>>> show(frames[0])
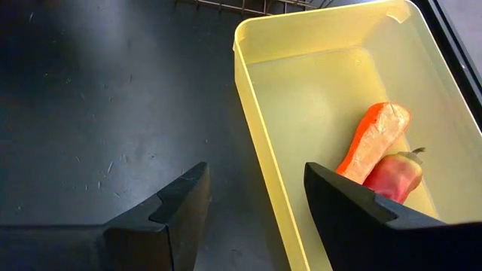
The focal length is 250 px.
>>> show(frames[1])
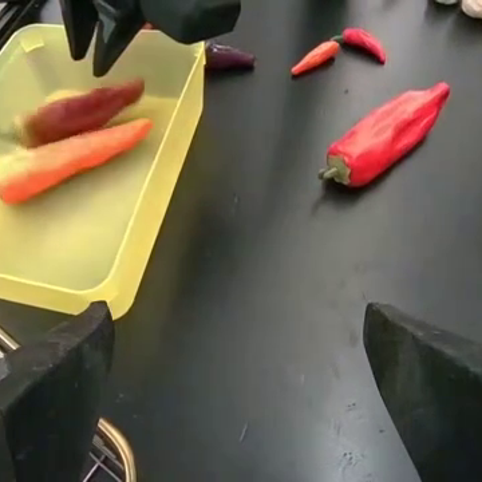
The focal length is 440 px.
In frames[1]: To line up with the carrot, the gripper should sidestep left.
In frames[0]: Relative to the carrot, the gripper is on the left.
